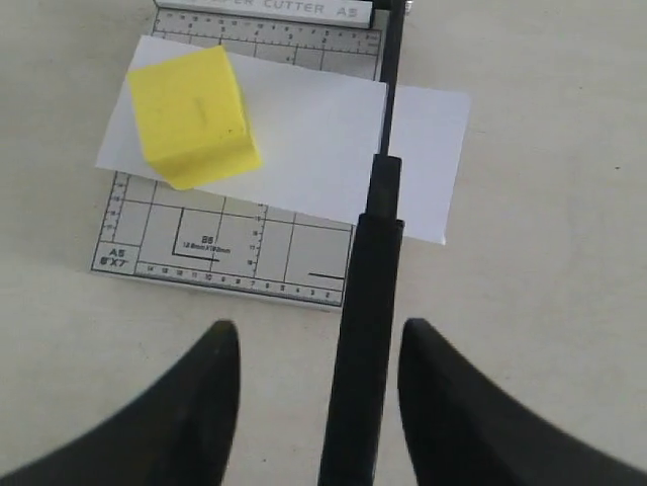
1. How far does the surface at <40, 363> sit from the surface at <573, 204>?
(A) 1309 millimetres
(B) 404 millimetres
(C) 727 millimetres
B
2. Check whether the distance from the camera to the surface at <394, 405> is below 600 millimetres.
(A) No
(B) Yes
B
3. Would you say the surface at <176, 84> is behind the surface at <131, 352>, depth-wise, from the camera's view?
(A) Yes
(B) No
B
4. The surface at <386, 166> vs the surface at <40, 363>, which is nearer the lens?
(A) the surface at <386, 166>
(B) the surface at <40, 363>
A
